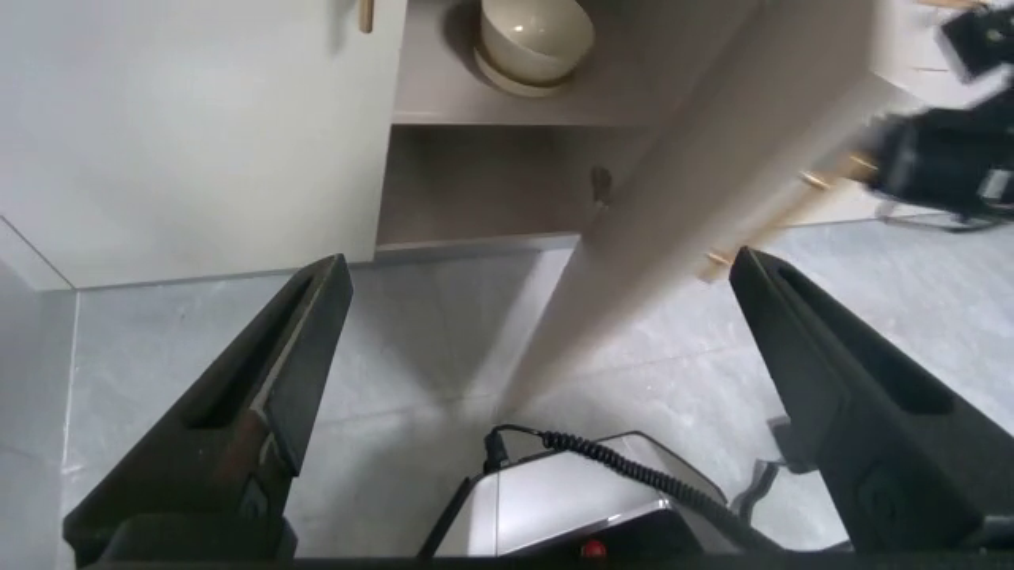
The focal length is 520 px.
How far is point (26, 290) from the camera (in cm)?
62.9
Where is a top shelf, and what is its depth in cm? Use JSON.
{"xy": [436, 87], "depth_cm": 63.1}
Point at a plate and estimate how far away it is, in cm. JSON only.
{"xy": [510, 83], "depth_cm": 64.6}
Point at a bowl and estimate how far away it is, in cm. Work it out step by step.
Pixel: (536, 32)
Endpoints: (480, 45), (593, 45)
Span in pixels = 593 - 480 = 113 px
Physical span: about 14.0 cm
Distance from the camera = focal length * physical span / span in pixels = 520 * 14.0 / 113 = 64.4 cm
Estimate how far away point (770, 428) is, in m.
1.060
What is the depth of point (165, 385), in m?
0.774
